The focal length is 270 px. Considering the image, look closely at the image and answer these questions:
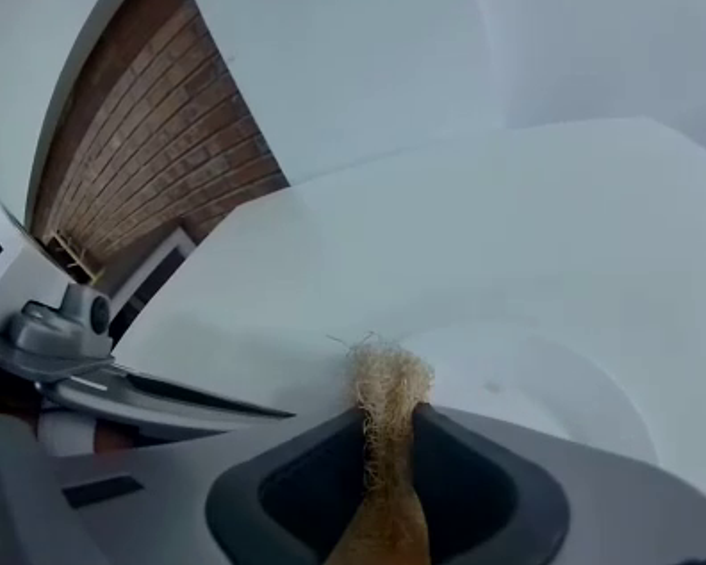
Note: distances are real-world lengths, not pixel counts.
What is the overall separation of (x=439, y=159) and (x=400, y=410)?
338mm

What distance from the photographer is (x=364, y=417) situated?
0.098 metres

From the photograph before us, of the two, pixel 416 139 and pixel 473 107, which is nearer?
pixel 473 107

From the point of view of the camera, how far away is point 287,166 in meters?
0.489

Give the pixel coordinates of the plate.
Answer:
[544,376]

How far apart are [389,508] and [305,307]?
0.530 feet

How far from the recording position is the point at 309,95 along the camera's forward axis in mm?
381

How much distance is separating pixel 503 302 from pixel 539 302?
2.2 centimetres

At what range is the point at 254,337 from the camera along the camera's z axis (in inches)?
9.07

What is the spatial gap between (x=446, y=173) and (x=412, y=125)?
0.443 feet

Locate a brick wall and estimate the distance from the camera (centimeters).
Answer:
(163, 138), 72.8 centimeters

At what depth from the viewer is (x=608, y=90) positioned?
0.268 meters

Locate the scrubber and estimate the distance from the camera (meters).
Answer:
(389, 391), 0.097 meters

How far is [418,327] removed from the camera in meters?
0.166

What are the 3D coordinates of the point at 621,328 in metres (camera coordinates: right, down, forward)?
(0.141, 0.027, 0.101)

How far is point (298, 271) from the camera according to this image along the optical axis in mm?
273

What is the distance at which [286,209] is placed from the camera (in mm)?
424

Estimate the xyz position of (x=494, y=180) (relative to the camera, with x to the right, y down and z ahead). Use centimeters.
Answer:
(14.6, -10.7, 24.5)

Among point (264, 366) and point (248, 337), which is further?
point (248, 337)

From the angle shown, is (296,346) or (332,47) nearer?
(296,346)
